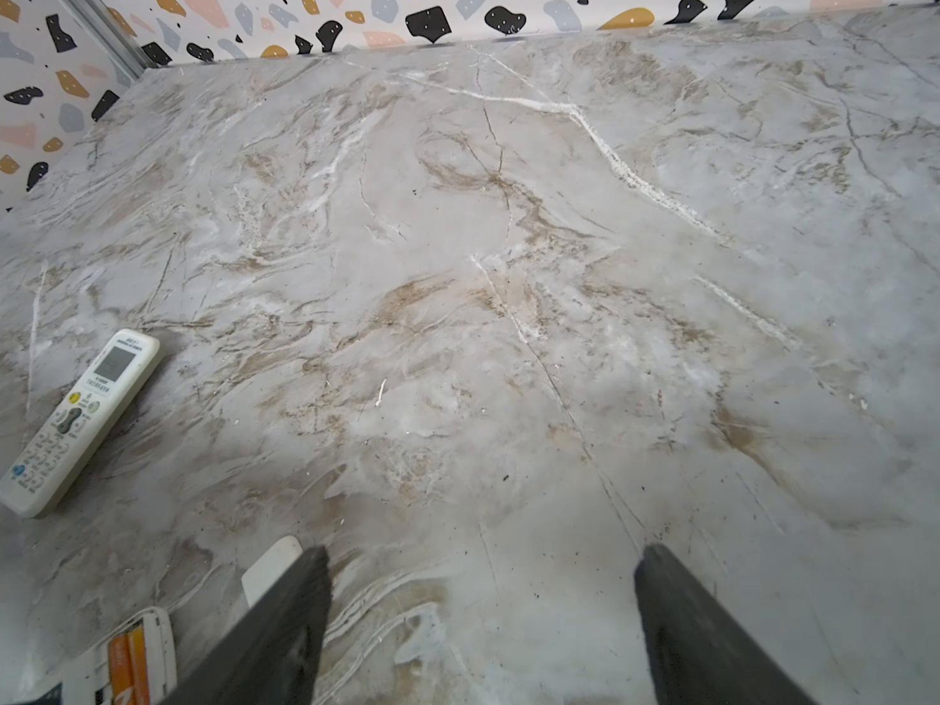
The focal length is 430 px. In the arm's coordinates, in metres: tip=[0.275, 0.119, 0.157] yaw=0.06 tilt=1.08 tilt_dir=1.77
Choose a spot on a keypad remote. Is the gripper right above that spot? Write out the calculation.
Keypad remote: at (78, 421)
Spot straight below the gripper: (551, 603)
Offset right in the image: about -0.330 m
Offset up in the image: about 0.109 m
Image right, in the arm's axes = (cos(yaw), sin(yaw)) = (cos(0.06), sin(0.06)) = (0.998, 0.060)
Image up, in the arm's axes = (-sin(yaw), cos(yaw)) = (-0.060, 0.998)
Move = offset right * image right + offset up * image up = -0.330 * (0.998, 0.060) + 0.109 * (-0.060, 0.998) = (-0.336, 0.089) m
Goal = tip + move = (0.275, 0.119) + (-0.336, 0.089) = (-0.061, 0.208) m
Length of the move = sqrt((-0.336)^2 + 0.089^2) = 0.348 m
Lined up (within 0.02 m)? 0.348 >= 0.02, so no
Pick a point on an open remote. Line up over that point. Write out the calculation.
Open remote: at (161, 647)
Spot straight below the gripper: (551, 603)
Offset right in the image: about -0.211 m
Offset up in the image: about -0.017 m
Image right, in the arm's axes = (cos(yaw), sin(yaw)) = (cos(0.06), sin(0.06)) = (0.998, 0.060)
Image up, in the arm's axes = (-sin(yaw), cos(yaw)) = (-0.060, 0.998)
Move = offset right * image right + offset up * image up = -0.211 * (0.998, 0.060) + (-0.017) * (-0.060, 0.998) = (-0.210, -0.030) m
Goal = tip + move = (0.275, 0.119) + (-0.210, -0.030) = (0.065, 0.089) m
Length of the move = sqrt((-0.210)^2 + (-0.030)^2) = 0.212 m
Lined up before the move (within 0.02 m)? 0.212 >= 0.02, so no
